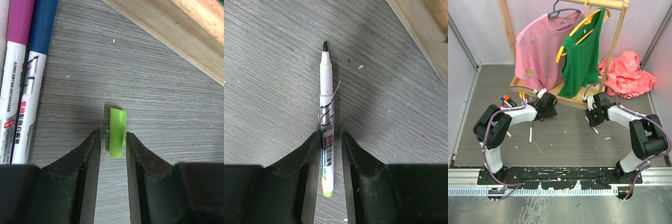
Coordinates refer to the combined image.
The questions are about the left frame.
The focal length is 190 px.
Operator question: is the blue cap at (44, 23) on the right of the gripper? Nope
left or right to line up w/ the purple cap at (20, 19)? left
Are my finger tips less than 2 centimeters off from the green cap at (117, 125)? Yep
how much further does the gripper need to advance to be level with the purple cap at (20, 19)
(in centimeters) Leave out the unit. 2.4
